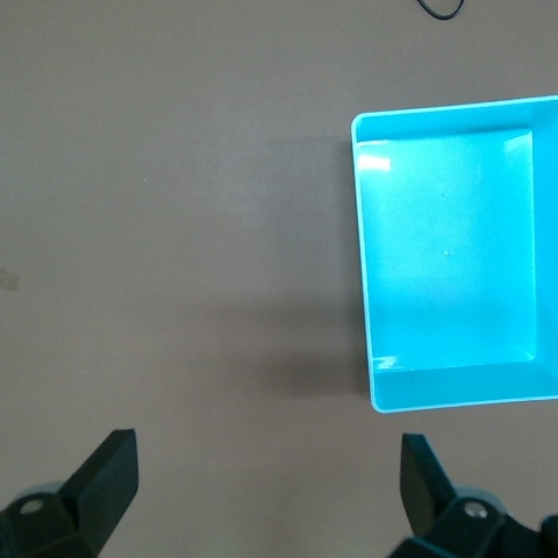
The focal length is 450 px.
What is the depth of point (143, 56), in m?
0.545
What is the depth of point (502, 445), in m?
0.597
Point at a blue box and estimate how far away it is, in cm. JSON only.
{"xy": [474, 208], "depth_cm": 56.1}
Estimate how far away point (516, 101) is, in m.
0.457
